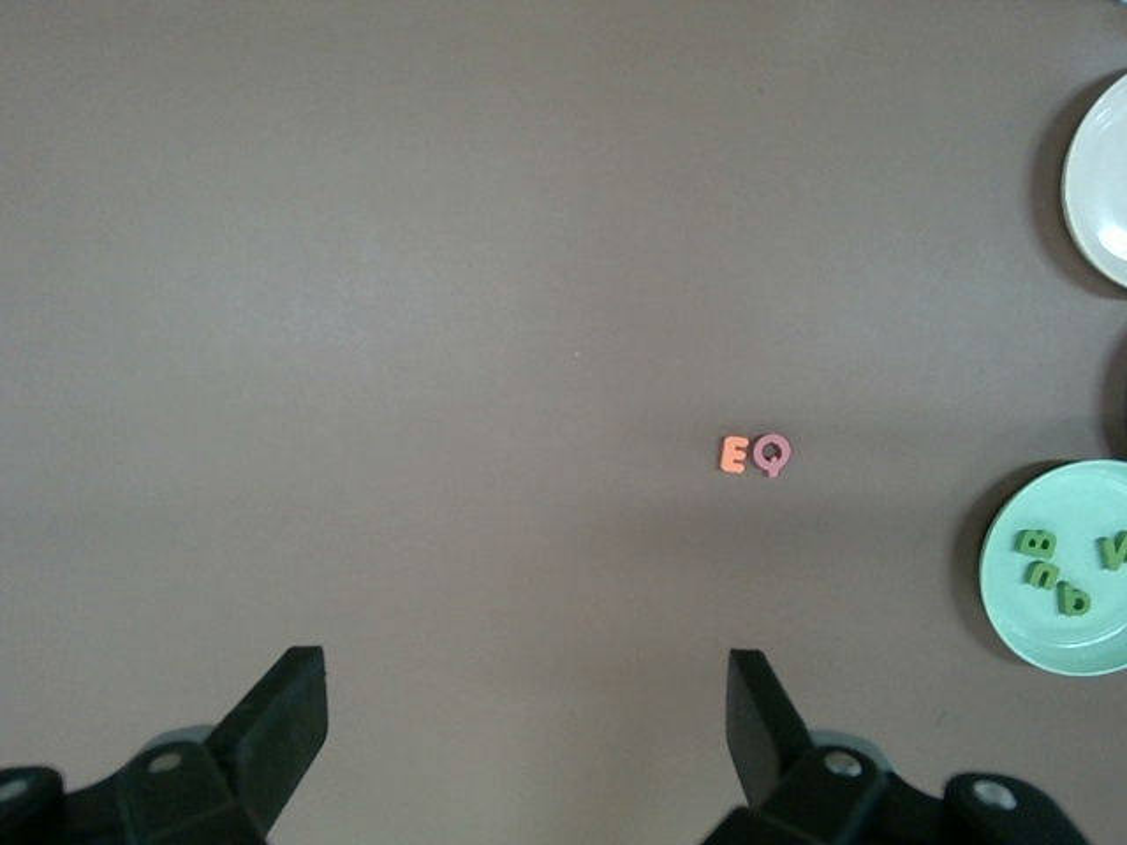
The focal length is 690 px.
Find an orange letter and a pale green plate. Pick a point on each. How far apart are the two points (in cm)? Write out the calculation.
Orange letter: pixel (733, 449), depth: about 61.2 cm
Pale green plate: pixel (1078, 502), depth: about 62.1 cm
Difference in the image plane: about 32.5 cm
Depth difference = 62.1 - 61.2 = 0.9 cm
Straight-line distance = sqrt(difference in the image plane^2 + depth difference^2) = sqrt(32.5^2 + 0.9^2) = 32.5 cm
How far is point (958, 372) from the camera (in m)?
0.61
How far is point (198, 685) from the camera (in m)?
0.64
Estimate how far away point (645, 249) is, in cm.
60.0
